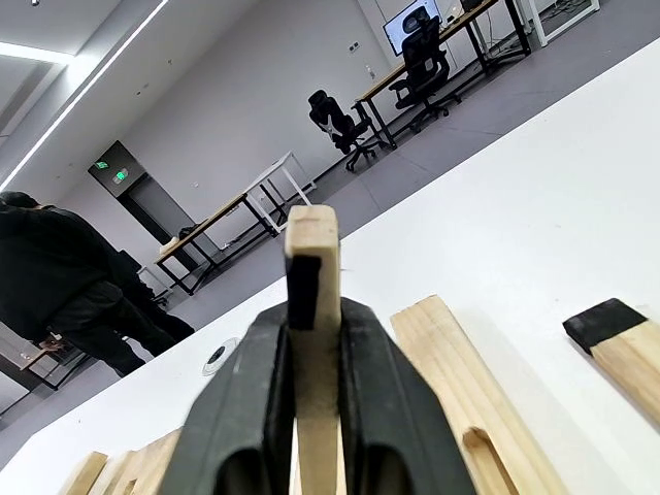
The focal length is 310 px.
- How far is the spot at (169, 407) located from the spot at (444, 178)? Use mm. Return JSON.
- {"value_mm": 411}
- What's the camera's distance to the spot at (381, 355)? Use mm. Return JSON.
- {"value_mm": 65}
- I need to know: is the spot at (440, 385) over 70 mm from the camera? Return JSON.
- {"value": true}
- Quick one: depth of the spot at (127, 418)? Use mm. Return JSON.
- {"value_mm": 415}
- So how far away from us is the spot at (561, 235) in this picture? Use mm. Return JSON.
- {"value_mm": 199}
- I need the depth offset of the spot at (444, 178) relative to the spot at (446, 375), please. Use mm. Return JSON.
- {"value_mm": 215}
